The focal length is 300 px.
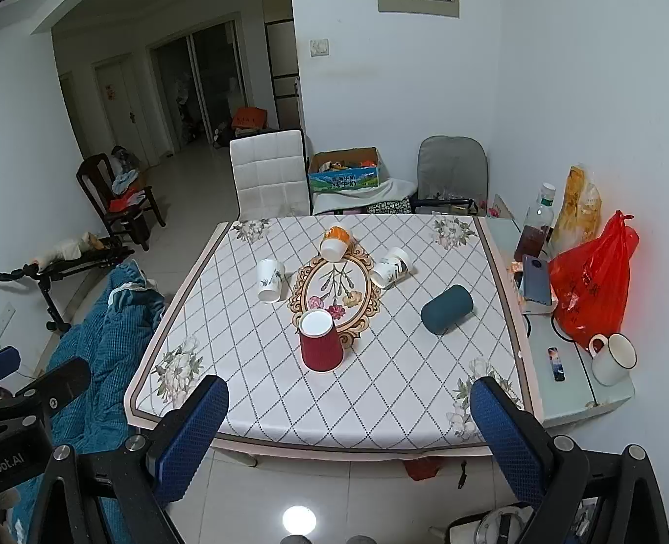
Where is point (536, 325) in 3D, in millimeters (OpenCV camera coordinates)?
(464, 118, 574)

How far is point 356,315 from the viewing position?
0.65 metres

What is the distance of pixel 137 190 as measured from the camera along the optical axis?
2.06m

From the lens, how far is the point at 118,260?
210.9cm

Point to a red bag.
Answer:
(589, 283)

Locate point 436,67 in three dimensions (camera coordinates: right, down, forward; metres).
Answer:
(0.467, -0.981, 1.132)

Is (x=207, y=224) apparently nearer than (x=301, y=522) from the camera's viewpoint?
No

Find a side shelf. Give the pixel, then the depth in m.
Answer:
[576,390], 0.438 m

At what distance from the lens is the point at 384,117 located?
136.0 centimetres

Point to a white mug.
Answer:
(612, 360)

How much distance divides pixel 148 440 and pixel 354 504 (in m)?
1.13

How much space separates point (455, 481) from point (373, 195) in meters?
1.31

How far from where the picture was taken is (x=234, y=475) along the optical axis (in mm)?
960

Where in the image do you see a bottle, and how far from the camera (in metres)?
(534, 230), 0.654 metres

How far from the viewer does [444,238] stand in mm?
821

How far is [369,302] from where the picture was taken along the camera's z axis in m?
0.67

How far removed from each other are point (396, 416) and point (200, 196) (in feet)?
9.79

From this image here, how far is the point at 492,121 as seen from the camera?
4.102 ft

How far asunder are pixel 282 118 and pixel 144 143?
7.452 ft

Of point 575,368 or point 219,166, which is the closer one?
point 575,368

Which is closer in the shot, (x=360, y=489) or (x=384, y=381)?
(x=384, y=381)
